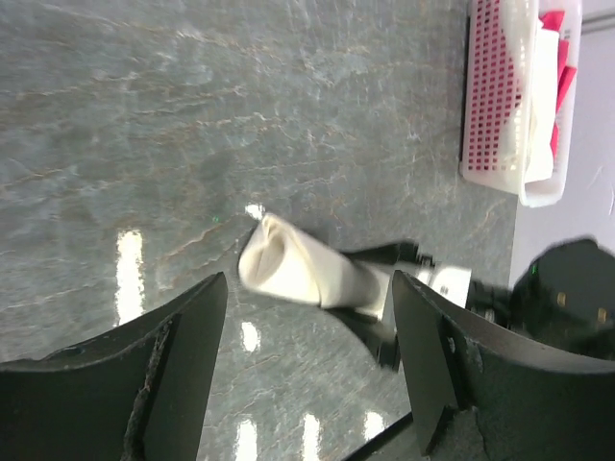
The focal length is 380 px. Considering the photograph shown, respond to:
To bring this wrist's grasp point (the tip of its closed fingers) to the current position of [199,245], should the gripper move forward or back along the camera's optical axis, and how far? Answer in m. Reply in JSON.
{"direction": "forward", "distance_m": 0.139}

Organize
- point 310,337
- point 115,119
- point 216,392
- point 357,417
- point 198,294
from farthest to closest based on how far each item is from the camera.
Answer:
1. point 357,417
2. point 310,337
3. point 216,392
4. point 115,119
5. point 198,294

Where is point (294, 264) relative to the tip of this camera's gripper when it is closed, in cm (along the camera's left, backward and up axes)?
(1.4, -16.4, -0.8)

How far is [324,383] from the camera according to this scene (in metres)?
0.415

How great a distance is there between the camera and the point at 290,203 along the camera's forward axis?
351 millimetres

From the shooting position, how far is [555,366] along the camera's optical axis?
5.4cm

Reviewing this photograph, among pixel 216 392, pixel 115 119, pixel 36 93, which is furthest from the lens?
pixel 216 392

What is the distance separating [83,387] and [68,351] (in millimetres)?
22

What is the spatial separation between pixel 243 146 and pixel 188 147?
4.8cm

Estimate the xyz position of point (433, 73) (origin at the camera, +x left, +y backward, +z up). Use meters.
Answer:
(-0.165, -0.511, 0.217)

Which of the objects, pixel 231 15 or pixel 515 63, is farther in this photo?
pixel 515 63

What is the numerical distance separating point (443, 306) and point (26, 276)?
8.96 inches

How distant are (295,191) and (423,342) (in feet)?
0.853

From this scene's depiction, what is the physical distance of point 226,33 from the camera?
285mm

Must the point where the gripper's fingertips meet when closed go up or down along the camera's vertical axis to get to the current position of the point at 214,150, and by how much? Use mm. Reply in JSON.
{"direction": "up", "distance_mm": 81}

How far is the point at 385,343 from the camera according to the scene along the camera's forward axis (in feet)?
0.926

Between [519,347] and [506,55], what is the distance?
0.560 metres

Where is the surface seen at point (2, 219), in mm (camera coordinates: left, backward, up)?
(169, -202, 7)

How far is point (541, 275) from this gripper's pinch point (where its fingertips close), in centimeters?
16.1

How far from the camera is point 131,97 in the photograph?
0.794ft

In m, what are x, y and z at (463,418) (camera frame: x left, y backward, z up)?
(-0.032, -0.080, -0.040)

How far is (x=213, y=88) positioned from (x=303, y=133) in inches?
3.83

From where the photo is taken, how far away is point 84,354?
0.070 metres

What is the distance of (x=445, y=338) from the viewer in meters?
0.091

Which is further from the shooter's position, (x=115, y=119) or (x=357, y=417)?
(x=357, y=417)

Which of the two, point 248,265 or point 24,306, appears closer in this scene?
point 24,306

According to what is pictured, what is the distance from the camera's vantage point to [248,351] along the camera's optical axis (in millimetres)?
334
